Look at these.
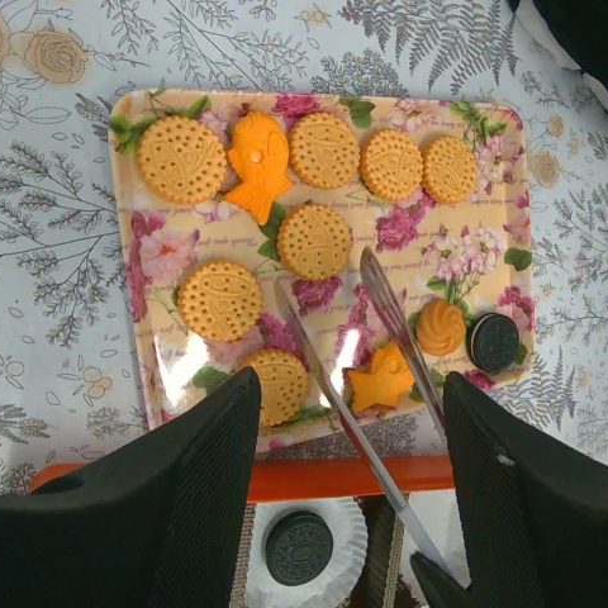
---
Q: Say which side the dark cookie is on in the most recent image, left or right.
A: Right
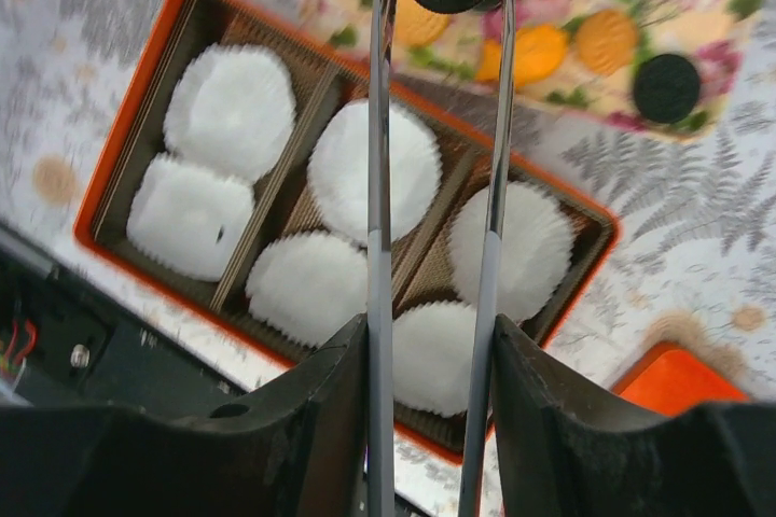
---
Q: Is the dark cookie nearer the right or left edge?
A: Right
